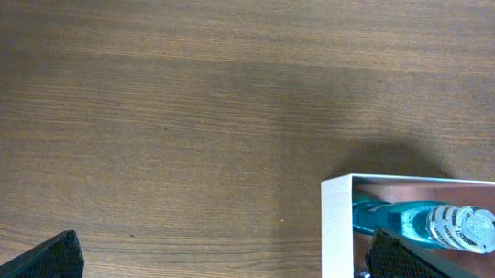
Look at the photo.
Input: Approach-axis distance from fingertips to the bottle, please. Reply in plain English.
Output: Around 9.8 cm to go.
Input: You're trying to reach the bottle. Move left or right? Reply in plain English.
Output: For the bottle, it's right.
